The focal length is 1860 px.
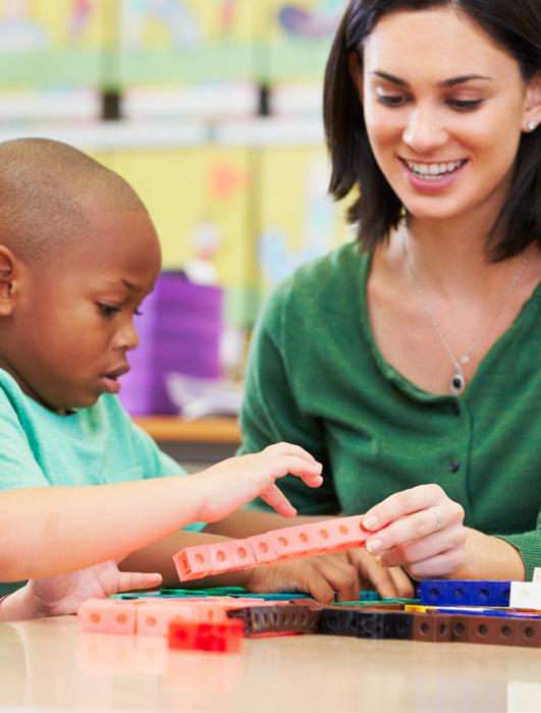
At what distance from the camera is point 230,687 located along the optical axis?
1039 mm

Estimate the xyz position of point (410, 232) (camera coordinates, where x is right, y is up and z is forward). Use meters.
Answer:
(0.20, 0.18, 2.70)

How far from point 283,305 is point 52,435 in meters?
0.69

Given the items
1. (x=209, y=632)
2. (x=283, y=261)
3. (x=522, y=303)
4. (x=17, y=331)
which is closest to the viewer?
(x=209, y=632)

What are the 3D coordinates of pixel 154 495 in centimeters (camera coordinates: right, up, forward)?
(-10, -11, 153)

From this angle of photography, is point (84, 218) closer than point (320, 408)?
Yes

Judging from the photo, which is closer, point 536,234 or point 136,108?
point 536,234

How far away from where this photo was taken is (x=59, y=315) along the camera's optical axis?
2048mm

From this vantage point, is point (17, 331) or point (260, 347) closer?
point (17, 331)

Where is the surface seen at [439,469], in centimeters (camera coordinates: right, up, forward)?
(22, -15, 243)

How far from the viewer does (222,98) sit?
7994 mm

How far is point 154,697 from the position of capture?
982mm

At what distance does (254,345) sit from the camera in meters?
2.74

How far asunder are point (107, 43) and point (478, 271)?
5.71 metres

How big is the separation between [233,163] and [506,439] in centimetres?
552

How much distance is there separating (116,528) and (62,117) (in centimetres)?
680

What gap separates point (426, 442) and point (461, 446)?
0.06m

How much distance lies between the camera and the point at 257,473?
5.07 ft

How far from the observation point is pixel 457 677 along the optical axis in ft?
3.71

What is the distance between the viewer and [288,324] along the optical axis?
2671 millimetres

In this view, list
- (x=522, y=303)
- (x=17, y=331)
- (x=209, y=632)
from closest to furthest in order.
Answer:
(x=209, y=632)
(x=17, y=331)
(x=522, y=303)

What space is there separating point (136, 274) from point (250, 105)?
19.4 feet

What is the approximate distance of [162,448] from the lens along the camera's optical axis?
4259 millimetres
